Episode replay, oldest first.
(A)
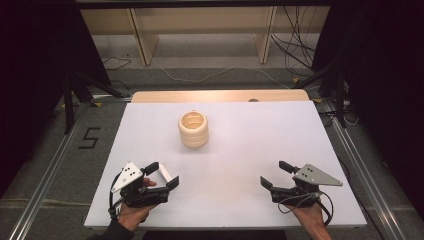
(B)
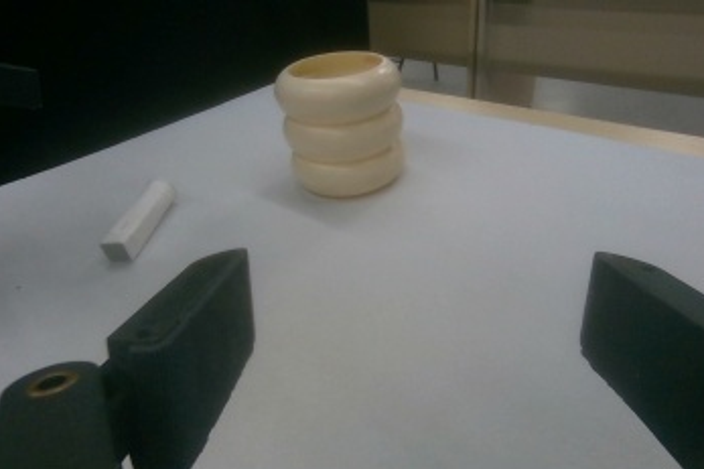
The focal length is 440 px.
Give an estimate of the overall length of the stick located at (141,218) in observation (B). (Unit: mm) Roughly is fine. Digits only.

82

